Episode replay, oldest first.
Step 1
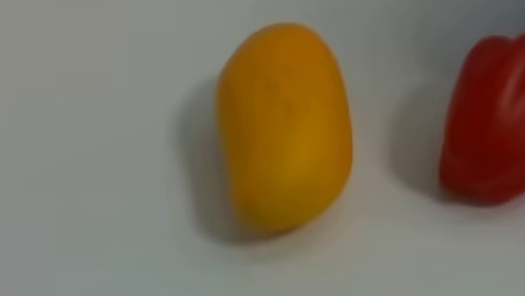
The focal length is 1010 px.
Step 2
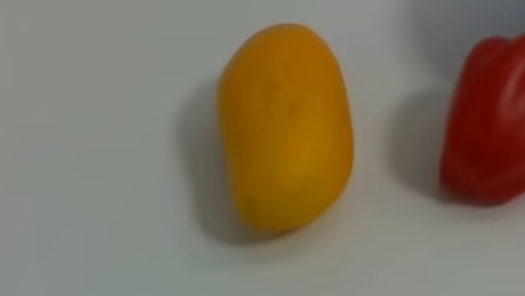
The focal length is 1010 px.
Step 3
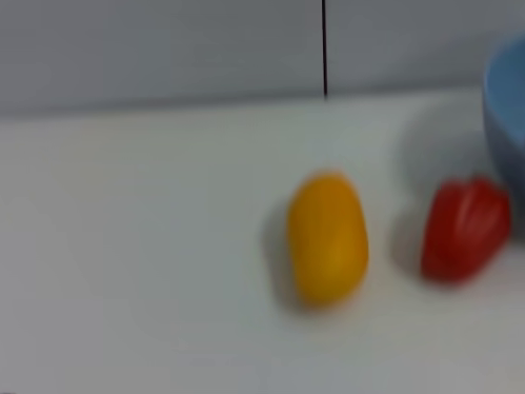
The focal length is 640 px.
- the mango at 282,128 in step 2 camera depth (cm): 40
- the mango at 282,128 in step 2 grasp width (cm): 5
